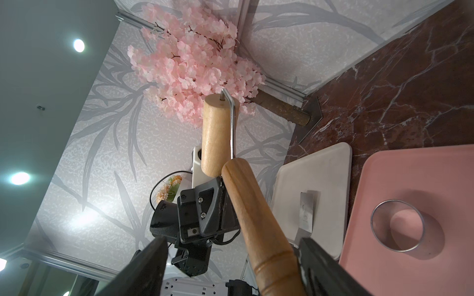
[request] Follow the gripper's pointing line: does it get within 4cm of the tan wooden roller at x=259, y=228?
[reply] Yep
